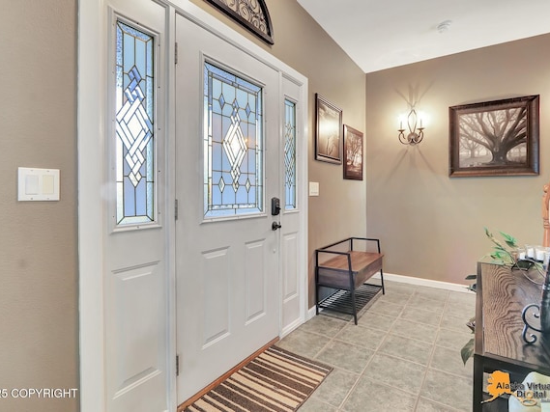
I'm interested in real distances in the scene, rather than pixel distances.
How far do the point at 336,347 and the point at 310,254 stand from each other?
82 centimetres

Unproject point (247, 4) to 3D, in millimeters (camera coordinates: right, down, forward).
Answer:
(-178, -1346, 1964)

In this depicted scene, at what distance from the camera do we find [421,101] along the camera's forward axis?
11.6 ft

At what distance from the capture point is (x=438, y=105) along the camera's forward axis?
136 inches

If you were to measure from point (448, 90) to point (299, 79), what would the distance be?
206cm

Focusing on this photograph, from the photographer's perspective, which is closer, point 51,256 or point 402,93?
point 51,256

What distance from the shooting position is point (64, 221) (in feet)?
3.76

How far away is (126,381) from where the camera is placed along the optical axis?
4.47ft

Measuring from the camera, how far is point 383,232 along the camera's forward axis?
3867 millimetres

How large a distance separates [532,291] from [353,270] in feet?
4.91

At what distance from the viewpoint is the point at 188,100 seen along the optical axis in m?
1.58

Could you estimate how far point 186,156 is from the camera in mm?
1576

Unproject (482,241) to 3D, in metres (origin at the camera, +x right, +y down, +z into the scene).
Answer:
(2.33, 0.40, 3.24)

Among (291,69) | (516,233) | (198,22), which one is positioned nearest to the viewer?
(198,22)

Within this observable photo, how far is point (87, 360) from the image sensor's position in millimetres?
1201

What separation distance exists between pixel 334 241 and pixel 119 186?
2327 mm

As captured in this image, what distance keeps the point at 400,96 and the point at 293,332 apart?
3086mm

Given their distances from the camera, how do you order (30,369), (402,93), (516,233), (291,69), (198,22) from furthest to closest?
1. (402,93)
2. (516,233)
3. (291,69)
4. (198,22)
5. (30,369)

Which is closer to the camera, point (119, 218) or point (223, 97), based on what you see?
point (119, 218)

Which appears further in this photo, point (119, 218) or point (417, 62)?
point (417, 62)

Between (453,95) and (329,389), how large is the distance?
11.0 ft

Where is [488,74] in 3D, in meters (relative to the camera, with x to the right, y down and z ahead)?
(2.35, -1.44, 3.18)

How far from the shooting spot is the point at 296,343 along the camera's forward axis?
88.8 inches
